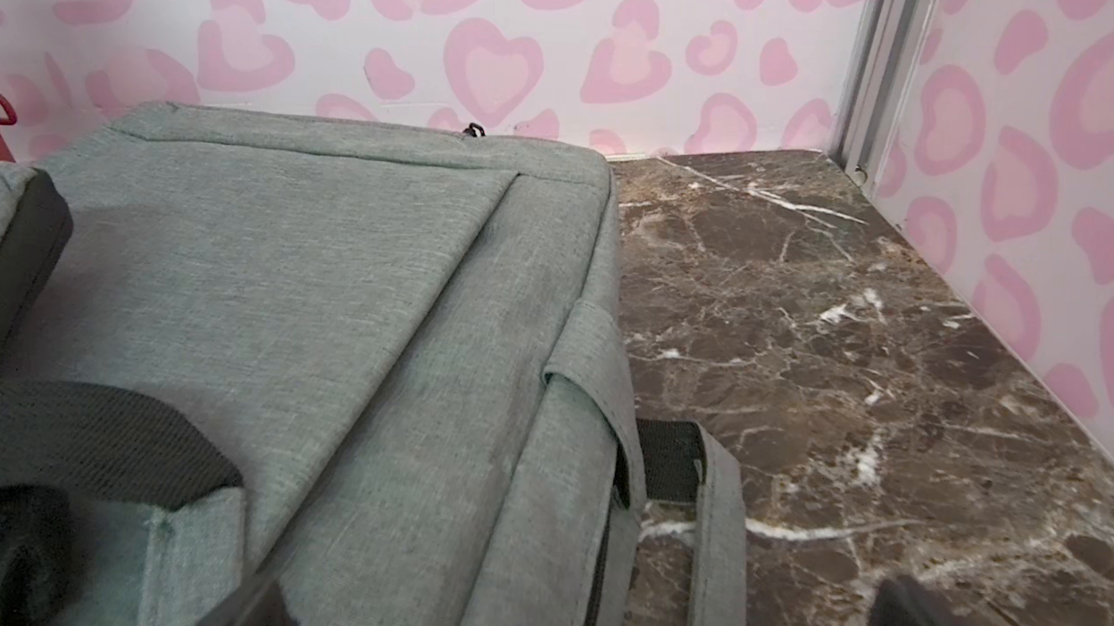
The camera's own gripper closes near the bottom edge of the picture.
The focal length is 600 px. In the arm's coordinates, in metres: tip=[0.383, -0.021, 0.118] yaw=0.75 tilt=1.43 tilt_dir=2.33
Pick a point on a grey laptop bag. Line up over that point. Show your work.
Grey laptop bag: pixel (325, 306)
Spot straight below the gripper: below the image
Error right in the image ~ -0.092 m
Error up in the image ~ 0.120 m
Image right, in the arm's axes = (cos(yaw), sin(yaw)) = (cos(0.75), sin(0.75)) = (0.732, 0.682)
Image up, in the arm's axes = (-sin(yaw), cos(yaw)) = (-0.682, 0.732)
Move = error right * image right + error up * image up = -0.092 * (0.732, 0.682) + 0.120 * (-0.682, 0.732) = (-0.149, 0.025) m
Goal = tip + move = (0.383, -0.021) + (-0.149, 0.025) = (0.234, 0.004) m
Distance to move = sqrt((-0.149)**2 + 0.025**2) = 0.151 m
Lined up before the move (within 0.02 m)? 0.151 >= 0.02, so no
